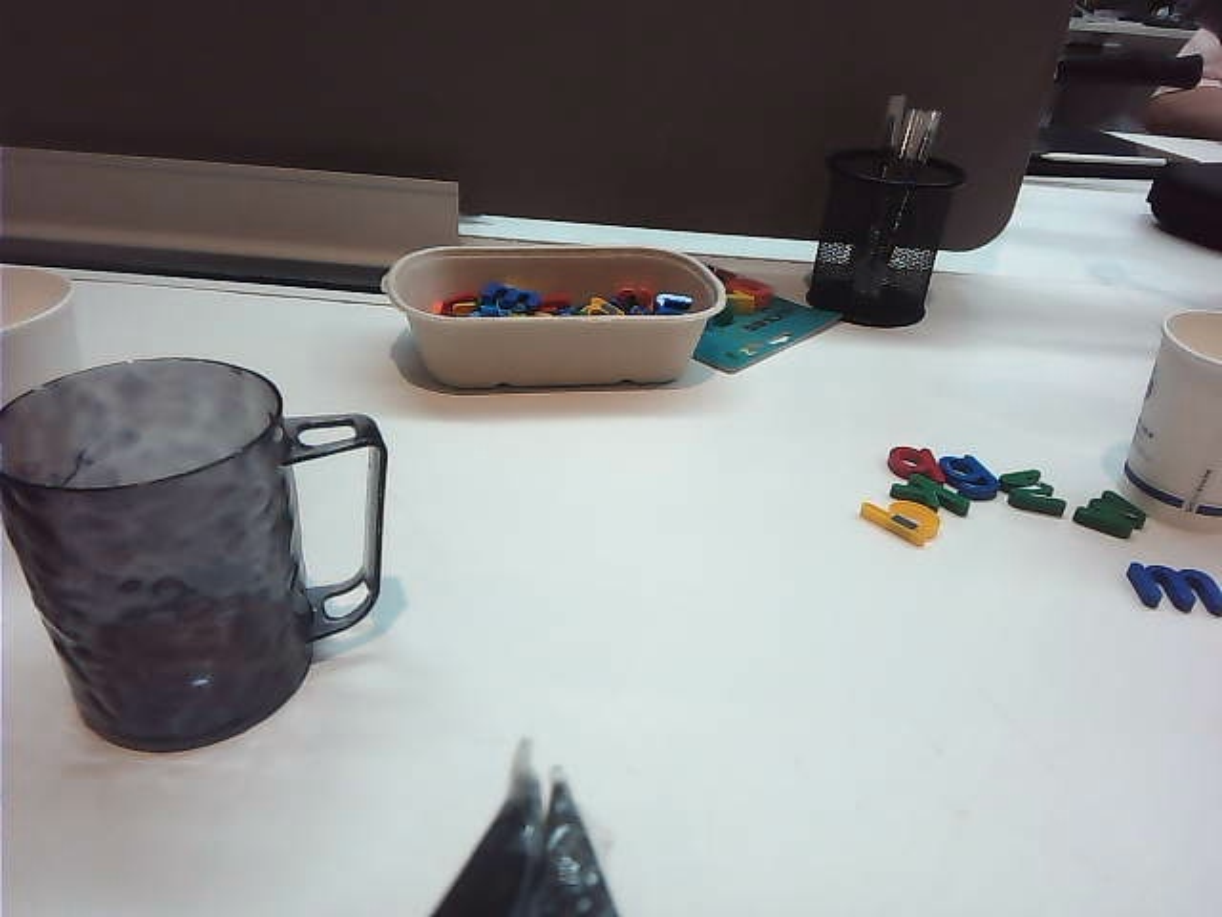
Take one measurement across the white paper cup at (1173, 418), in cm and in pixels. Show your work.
Physical span ≈ 9.5 cm
Endpoints: (1173, 316), (1173, 522)
Apparent span = 522 - 316 = 206 px
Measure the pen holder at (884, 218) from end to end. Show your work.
Physical span ≈ 11.1 cm
Endpoints: (871, 325), (896, 167)
Apparent span = sqrt((896 - 871)^2 + (325 - 167)^2) = 160 px
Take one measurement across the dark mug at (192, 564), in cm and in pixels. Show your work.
Physical span ≈ 11.9 cm
Endpoints: (192, 360), (192, 746)
Apparent span = 746 - 360 = 386 px
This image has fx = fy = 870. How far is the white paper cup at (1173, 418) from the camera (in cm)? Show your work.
Depth = focal length * physical span / apparent span = 870 * 9.5 / 206 = 40.1 cm
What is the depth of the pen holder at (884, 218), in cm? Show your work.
Depth = focal length * physical span / apparent span = 870 * 11.1 / 160 = 60.4 cm
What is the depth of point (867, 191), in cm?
56.1
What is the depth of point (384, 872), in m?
0.24
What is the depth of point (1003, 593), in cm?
35.7
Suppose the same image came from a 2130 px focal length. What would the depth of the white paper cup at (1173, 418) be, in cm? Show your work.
Depth = focal length * physical span / apparent span = 2130 * 9.5 / 206 = 98.2 cm
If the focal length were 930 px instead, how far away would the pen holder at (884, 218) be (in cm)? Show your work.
Depth = focal length * physical span / apparent span = 930 * 11.1 / 160 = 64.5 cm
